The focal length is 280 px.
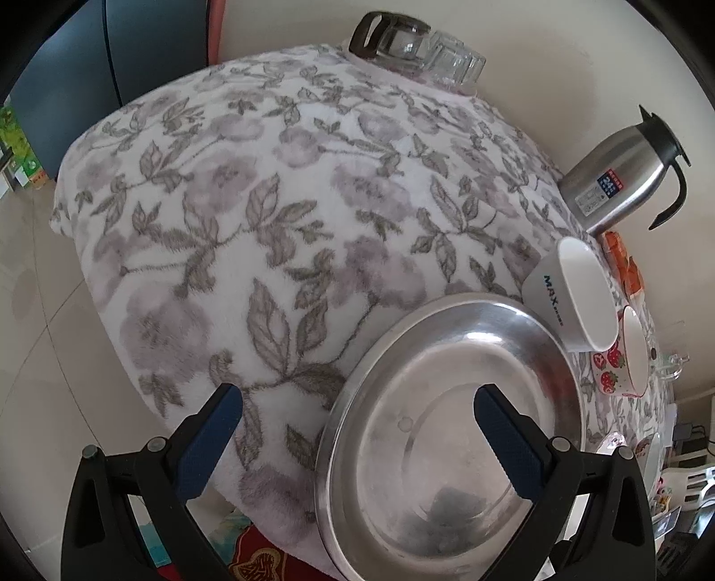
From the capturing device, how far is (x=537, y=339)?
0.19 meters

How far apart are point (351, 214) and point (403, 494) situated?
0.21m

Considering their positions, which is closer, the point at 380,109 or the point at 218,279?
the point at 218,279

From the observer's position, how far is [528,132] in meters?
0.41

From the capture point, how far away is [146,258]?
6.09 inches

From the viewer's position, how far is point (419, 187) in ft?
0.79

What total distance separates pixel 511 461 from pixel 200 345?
6.73 inches

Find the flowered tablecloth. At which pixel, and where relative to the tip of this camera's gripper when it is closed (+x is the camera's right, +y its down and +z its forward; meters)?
(268, 201), offset (-0.068, -0.117, 0.064)

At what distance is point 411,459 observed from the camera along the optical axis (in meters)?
0.16

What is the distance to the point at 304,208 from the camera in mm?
200

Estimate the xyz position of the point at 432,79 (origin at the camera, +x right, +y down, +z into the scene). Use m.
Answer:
(0.122, -0.364, 0.312)

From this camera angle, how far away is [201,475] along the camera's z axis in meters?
0.06

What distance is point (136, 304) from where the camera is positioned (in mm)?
144

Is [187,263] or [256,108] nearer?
[187,263]

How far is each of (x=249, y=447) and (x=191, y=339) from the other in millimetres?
75

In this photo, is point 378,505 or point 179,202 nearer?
point 378,505

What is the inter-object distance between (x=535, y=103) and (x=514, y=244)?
1.383 ft

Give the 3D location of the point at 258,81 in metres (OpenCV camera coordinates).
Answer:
(-0.129, -0.298, 0.252)
